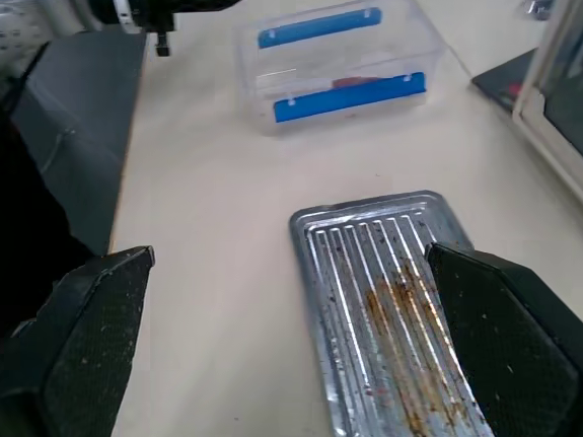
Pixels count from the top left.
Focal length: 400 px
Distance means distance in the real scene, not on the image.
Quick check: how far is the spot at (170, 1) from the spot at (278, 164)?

183 mm.

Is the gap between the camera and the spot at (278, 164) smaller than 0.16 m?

No.

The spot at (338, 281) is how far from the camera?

303 mm.

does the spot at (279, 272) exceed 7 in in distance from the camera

Yes.

